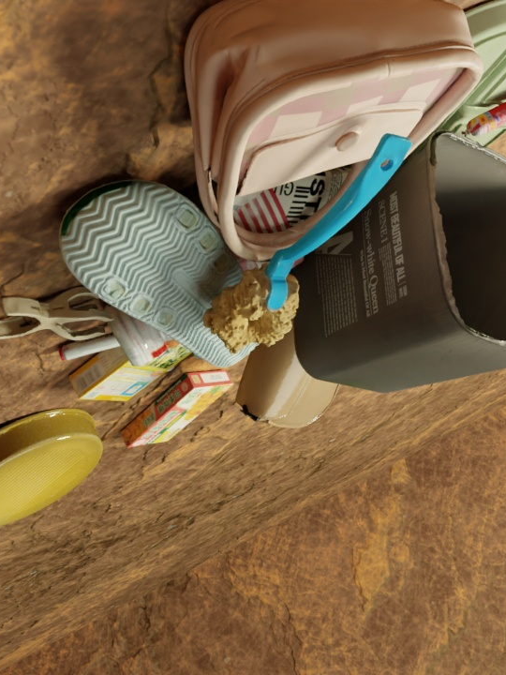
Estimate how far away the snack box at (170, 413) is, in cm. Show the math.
Edge pixels: (129, 447), (220, 370)
Real size across the line of sight ≈ 16.2 cm
Size in the image = √((220 − 129)² + (447 − 370)²) = 119 px
Focal length ≈ 860 px
Distance from the camera = focal length × real size / size in the image = 860 × 16.2 / 119 = 117.1 cm
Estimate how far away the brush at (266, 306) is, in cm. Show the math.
Edge pixels: (217, 335), (411, 145)
Real size across the line of sight ≈ 21.0 cm
Size in the image = √((411 − 217)² + (335 − 145)²) = 272 px
Distance from the camera = focal length × real size / size in the image = 860 × 21.0 / 272 = 66.4 cm
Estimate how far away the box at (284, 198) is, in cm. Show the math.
Edge pixels: (233, 208), (348, 173)
Real size across the line of sight ≈ 10.4 cm
Size in the image = √((348 − 233)² + (208 − 173)²) = 120 px
Distance from the camera = focal length × real size / size in the image = 860 × 10.4 / 120 = 74.5 cm
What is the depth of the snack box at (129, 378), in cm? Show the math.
Edge pixels: (73, 372), (188, 356)
Real size across the line of sight ≈ 12.7 cm
Size in the image = √((188 − 73)² + (372 − 356)²) = 116 px
Distance from the camera = focal length × real size / size in the image = 860 × 12.7 / 116 = 94.2 cm
